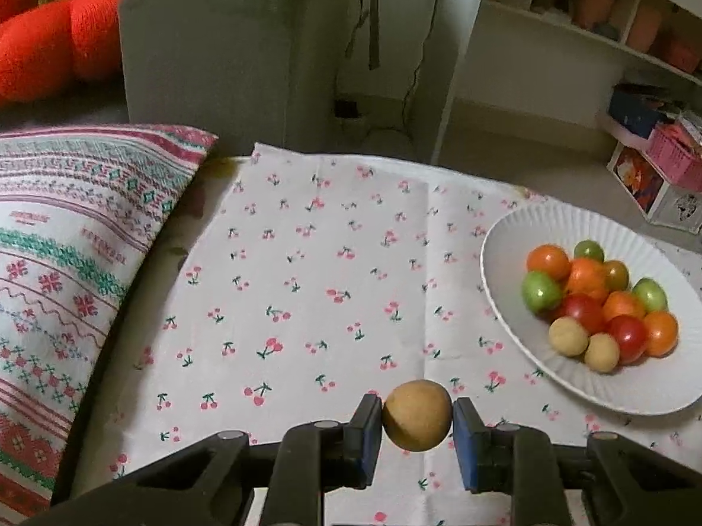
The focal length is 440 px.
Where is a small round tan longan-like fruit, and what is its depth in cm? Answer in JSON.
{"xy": [417, 416], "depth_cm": 14.0}
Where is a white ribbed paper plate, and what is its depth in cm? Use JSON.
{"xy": [654, 392], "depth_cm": 26.7}
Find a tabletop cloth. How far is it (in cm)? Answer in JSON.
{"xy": [311, 279], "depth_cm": 31.4}
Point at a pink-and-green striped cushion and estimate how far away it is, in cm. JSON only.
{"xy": [44, 279], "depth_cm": 19.1}
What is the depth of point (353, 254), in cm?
34.1
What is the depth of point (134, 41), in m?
0.292
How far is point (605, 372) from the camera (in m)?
0.278
